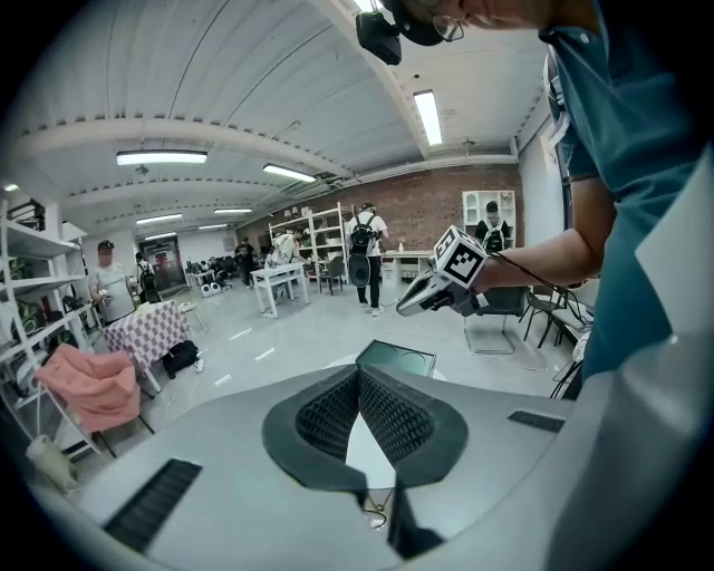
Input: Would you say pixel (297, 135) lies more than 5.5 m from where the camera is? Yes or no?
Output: No.
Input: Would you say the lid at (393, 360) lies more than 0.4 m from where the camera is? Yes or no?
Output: Yes.
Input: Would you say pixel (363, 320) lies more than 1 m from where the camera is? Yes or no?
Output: Yes.
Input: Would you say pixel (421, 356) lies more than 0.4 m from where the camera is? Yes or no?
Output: Yes.
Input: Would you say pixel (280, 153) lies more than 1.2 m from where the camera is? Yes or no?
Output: Yes.
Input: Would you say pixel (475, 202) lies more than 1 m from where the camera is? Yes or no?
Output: Yes.
